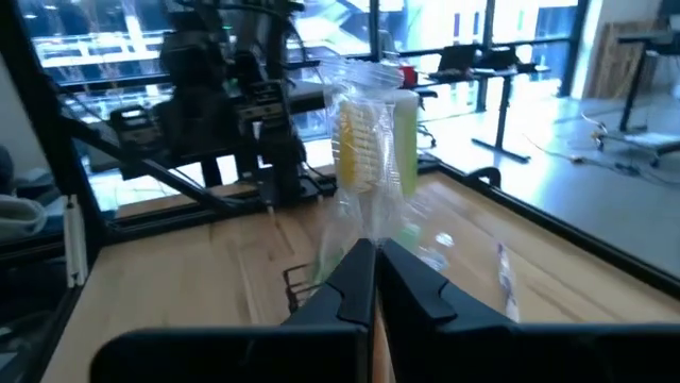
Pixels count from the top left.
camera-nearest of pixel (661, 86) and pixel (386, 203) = pixel (386, 203)
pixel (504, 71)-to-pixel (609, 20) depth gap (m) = 1.17
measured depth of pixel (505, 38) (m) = 4.08
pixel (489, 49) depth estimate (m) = 2.88
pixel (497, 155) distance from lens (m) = 3.26
